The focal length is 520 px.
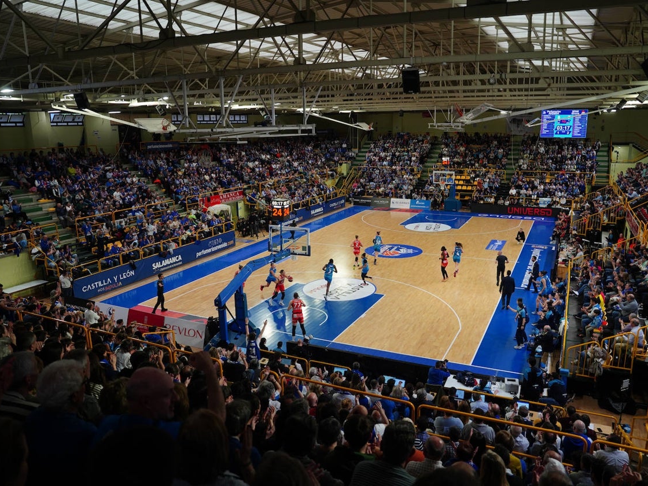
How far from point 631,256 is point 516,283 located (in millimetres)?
4609

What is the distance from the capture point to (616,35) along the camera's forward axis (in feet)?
58.2

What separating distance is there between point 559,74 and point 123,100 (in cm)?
1892

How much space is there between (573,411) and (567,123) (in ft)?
92.2

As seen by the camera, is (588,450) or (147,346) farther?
(147,346)

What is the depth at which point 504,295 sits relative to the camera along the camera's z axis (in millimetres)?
18233

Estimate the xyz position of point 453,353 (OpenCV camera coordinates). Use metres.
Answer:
(3.67, 3.13, 14.71)

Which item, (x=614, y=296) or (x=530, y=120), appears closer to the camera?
(x=614, y=296)

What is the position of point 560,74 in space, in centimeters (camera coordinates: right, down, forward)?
(769, -549, 1688)

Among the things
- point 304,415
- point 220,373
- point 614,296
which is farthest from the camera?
point 614,296

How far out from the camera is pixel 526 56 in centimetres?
1208

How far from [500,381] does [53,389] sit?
10920 millimetres

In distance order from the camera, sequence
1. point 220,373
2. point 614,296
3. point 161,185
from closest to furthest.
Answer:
point 220,373
point 614,296
point 161,185

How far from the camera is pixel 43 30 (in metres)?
17.5

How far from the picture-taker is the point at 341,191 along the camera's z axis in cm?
4425

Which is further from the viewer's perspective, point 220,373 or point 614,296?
point 614,296

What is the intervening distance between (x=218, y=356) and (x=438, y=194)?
108 feet

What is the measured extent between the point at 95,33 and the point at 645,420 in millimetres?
14202

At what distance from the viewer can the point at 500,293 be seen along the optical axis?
20.0 m

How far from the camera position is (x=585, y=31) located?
17.9m

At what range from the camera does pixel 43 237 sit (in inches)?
831

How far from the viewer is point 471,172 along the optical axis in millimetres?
42621

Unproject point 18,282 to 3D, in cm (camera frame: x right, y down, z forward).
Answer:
(-1179, 153, 1999)
